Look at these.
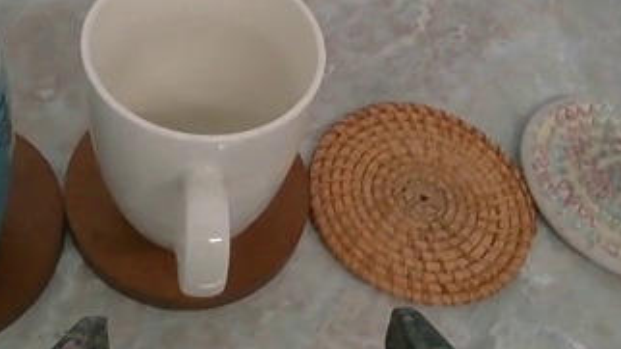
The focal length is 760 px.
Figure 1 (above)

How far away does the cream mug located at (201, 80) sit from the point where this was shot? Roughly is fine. 31 cm
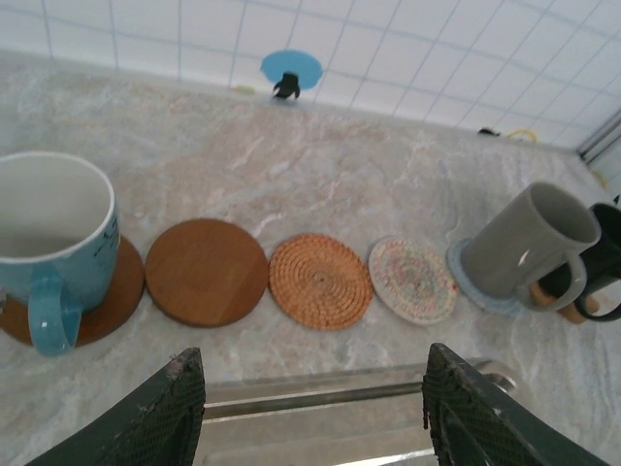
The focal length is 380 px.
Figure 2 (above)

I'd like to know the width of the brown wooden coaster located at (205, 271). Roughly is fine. 11 cm
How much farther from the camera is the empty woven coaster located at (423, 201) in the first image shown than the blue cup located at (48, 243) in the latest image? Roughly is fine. 7 cm
